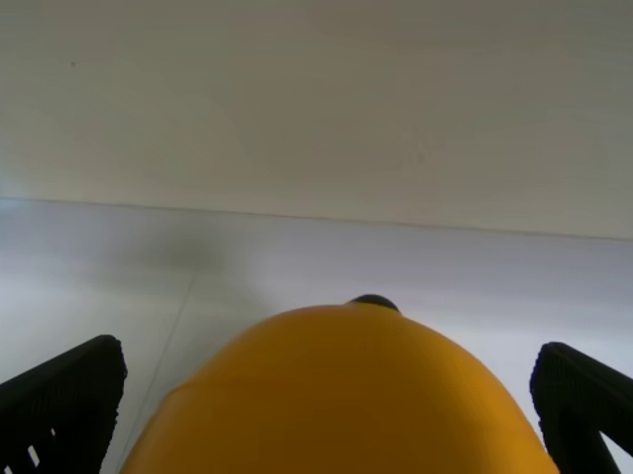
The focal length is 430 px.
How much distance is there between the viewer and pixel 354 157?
8.11 inches

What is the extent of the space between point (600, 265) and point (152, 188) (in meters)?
0.240

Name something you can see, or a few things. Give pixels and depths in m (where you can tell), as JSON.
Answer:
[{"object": "orange toy", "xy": [339, 403]}, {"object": "shelf", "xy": [285, 250], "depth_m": 0.229}]

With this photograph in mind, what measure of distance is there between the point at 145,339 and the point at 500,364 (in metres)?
0.157

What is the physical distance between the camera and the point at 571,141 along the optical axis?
0.603ft

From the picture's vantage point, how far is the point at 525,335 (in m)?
0.186

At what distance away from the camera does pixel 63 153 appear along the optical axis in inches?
9.28

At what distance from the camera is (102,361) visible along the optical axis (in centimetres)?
8.8

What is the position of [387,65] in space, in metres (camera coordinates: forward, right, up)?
(0.170, 0.028, 0.068)

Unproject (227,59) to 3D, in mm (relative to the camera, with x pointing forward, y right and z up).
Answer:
(179, -38, 75)

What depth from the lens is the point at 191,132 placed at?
0.210 m

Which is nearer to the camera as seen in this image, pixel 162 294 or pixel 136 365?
pixel 136 365

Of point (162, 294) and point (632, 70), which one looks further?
point (162, 294)

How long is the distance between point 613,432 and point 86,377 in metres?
0.096

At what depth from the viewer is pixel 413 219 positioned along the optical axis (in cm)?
23.1

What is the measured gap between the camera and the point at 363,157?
0.205 meters

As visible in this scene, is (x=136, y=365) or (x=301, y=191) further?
(x=301, y=191)

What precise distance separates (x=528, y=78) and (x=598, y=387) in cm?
12.8
